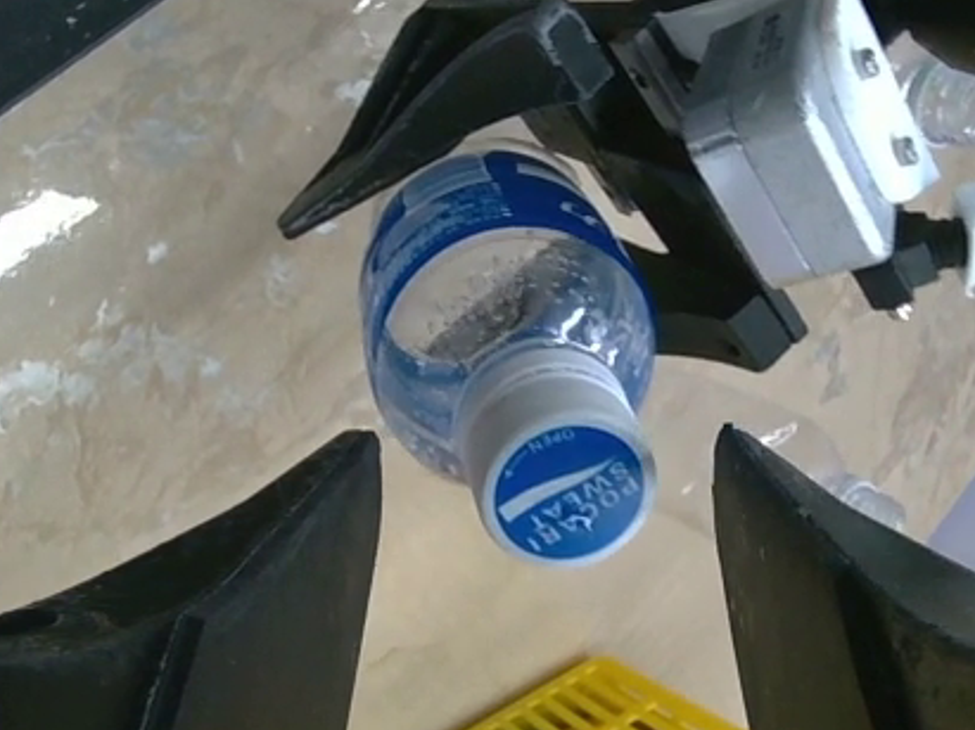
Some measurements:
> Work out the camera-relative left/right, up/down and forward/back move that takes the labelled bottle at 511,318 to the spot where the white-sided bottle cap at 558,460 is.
Right 0.9 centimetres, down 2.3 centimetres and back 3.3 centimetres
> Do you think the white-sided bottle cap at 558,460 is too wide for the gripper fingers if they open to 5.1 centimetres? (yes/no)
No
